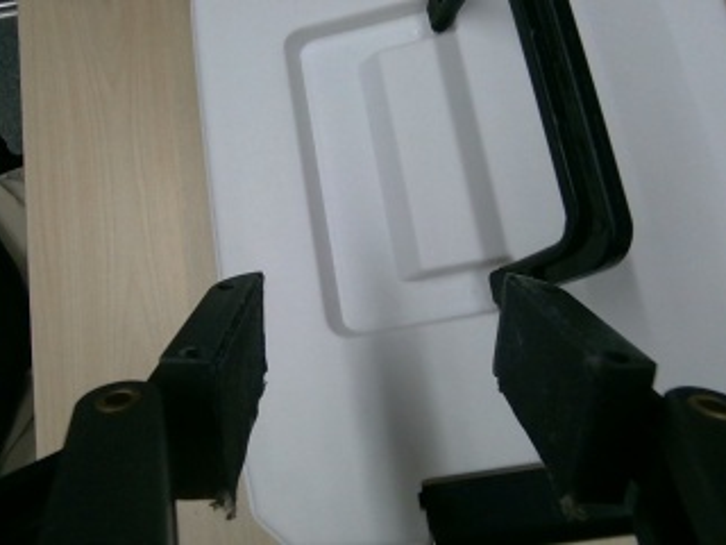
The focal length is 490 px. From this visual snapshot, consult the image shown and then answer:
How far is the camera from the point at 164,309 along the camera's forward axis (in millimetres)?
306

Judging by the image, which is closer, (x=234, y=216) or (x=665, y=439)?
(x=665, y=439)

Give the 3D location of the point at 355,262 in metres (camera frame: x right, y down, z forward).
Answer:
(-0.003, -0.003, 0.165)

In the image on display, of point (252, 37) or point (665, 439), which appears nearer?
point (665, 439)

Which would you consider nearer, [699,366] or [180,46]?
[699,366]

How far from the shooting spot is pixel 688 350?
0.152 meters

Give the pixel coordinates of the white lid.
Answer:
(364, 434)

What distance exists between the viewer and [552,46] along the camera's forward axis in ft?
0.392

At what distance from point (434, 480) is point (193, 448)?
0.092 m

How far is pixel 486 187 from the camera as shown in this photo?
163 mm

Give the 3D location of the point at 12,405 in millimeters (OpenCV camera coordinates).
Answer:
(-276, 105, 369)

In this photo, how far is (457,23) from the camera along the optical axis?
17.4 centimetres

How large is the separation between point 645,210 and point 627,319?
0.035m

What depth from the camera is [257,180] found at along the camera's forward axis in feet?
0.561

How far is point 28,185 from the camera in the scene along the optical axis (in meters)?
0.324

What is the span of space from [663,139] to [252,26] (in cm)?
14.9

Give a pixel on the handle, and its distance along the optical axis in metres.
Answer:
(581, 171), 0.115 metres

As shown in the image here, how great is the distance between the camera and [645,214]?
6.29 inches

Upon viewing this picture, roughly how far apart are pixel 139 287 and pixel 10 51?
110.2 centimetres
